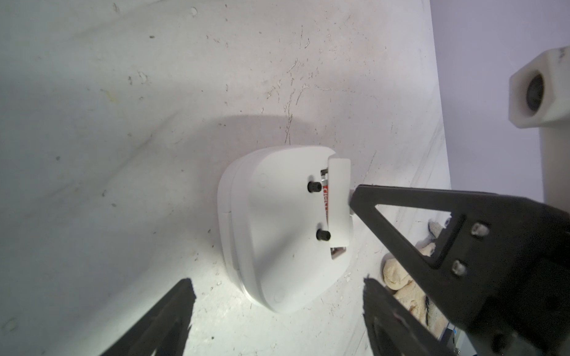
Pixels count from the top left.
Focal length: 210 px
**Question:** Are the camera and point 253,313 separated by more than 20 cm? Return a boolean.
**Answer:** false

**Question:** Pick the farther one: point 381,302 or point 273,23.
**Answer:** point 273,23

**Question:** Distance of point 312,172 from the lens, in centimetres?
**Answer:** 13.3 cm

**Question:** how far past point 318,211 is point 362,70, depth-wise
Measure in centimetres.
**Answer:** 11.8 cm

